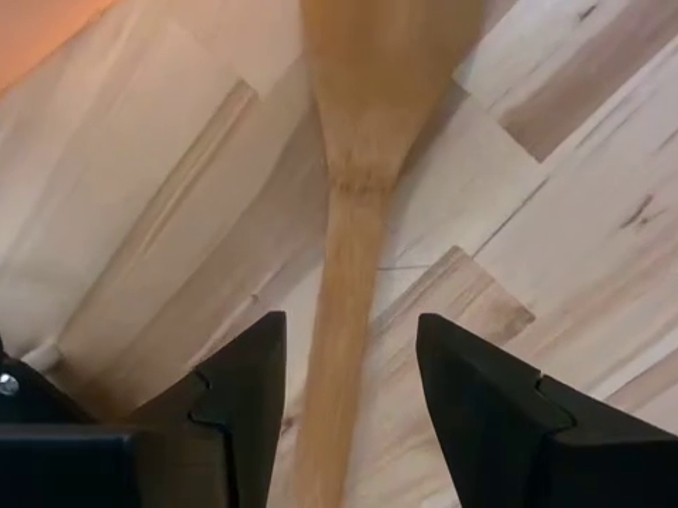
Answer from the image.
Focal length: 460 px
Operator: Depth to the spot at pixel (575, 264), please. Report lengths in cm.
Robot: 21.4 centimetres.
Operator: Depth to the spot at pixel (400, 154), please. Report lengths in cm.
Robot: 20.2 centimetres.
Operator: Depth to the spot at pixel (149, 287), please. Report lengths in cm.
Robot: 22.9 centimetres.
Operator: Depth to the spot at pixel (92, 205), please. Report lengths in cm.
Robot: 21.7 centimetres.
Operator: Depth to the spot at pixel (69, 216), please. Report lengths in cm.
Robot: 22.0 centimetres.
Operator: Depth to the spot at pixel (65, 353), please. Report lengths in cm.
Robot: 24.3 centimetres.
